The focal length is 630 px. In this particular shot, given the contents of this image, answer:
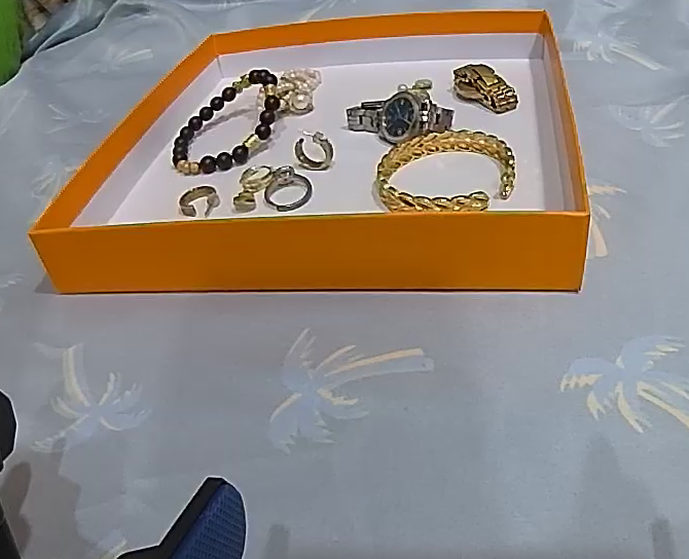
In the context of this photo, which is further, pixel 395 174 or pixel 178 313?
pixel 395 174

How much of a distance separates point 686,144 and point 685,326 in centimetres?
11.9

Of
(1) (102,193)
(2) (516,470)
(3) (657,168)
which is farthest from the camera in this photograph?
(1) (102,193)

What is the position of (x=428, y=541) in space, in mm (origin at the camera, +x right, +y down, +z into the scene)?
(19, 63, 144)

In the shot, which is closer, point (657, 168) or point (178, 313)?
point (178, 313)

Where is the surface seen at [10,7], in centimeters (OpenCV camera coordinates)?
(-35.0, -27.2, 54.2)

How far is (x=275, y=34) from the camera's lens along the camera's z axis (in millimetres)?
371

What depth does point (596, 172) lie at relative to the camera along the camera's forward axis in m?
0.252

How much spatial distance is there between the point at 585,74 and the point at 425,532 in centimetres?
27.4

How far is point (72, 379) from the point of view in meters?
0.210

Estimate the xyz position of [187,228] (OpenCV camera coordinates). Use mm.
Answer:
(-54, -18, 215)

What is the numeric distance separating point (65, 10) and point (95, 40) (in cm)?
15.2

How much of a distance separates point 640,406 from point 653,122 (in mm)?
172

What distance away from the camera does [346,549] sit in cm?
14.6

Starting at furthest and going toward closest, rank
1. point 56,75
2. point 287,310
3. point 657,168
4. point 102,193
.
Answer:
point 56,75
point 102,193
point 657,168
point 287,310

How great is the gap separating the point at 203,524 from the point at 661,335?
149 millimetres

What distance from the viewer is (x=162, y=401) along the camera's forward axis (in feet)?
0.639

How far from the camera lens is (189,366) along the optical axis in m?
0.204

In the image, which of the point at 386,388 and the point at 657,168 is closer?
the point at 386,388

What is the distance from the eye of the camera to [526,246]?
0.193 meters

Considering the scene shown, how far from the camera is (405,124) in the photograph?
286mm

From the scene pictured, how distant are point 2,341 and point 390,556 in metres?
0.181

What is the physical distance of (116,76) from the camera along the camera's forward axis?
429mm
